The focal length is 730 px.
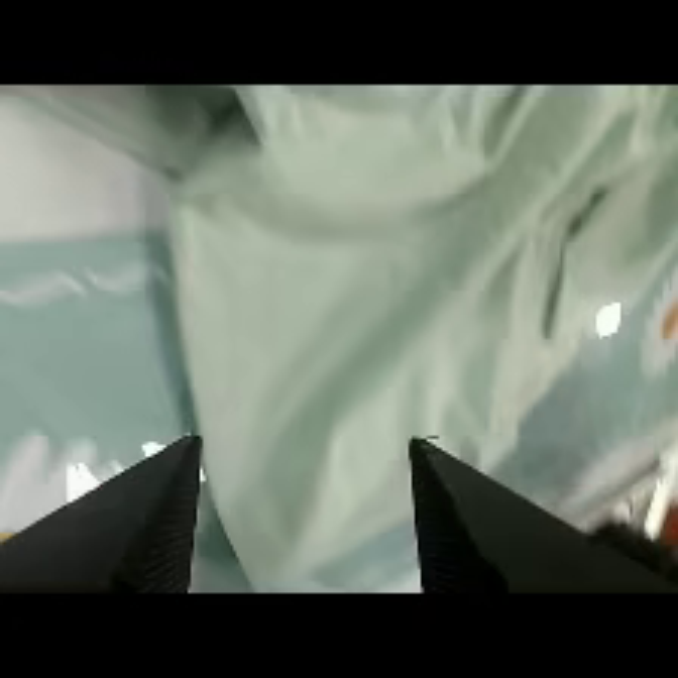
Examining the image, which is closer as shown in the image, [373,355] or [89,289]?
[89,289]

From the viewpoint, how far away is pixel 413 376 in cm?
42.3

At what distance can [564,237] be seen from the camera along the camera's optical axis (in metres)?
0.50

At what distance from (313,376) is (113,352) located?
115 mm

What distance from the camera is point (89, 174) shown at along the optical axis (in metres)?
0.25

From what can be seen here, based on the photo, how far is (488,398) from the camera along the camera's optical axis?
0.50m

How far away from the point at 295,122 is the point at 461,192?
13.4cm

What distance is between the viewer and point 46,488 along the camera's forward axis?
0.894 feet

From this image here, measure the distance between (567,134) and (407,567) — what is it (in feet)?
0.98

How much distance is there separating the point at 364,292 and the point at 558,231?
19.4 cm

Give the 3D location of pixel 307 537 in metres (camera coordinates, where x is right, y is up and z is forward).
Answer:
(-0.005, -0.102, 0.398)

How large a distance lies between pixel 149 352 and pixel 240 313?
4.6 cm

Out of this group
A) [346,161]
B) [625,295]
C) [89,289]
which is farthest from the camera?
[625,295]

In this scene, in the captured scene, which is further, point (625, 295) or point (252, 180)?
point (625, 295)

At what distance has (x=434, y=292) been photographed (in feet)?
1.35

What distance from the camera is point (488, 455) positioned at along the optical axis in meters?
0.53

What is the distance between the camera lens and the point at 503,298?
468mm

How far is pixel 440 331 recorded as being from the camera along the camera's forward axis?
0.43 metres

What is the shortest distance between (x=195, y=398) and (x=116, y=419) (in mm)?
37

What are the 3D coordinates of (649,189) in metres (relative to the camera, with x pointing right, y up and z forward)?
(0.265, 0.128, 0.577)

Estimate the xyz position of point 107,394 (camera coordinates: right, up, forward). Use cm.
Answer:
(-8.0, -1.7, 27.9)

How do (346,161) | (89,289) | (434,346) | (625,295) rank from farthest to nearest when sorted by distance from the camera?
(625,295), (434,346), (346,161), (89,289)

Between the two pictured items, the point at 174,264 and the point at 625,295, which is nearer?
the point at 174,264
